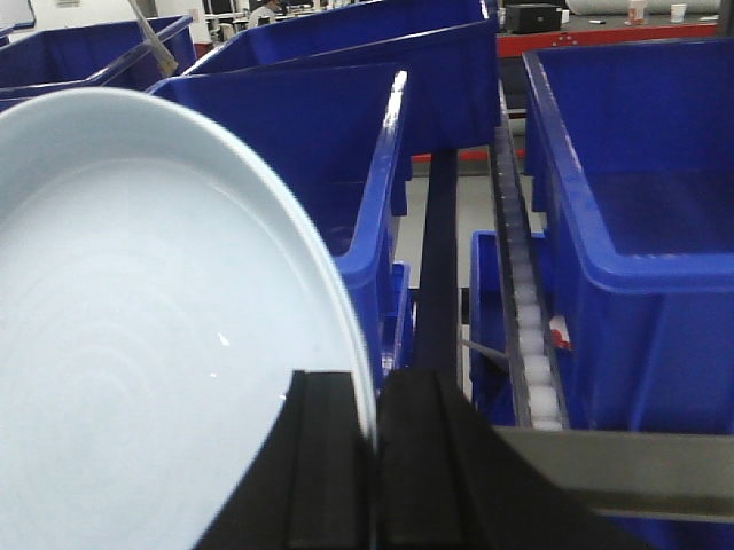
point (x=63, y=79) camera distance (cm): 128
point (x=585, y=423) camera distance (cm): 46
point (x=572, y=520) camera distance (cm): 7
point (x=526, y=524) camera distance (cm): 7
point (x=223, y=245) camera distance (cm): 15
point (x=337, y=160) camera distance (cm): 82
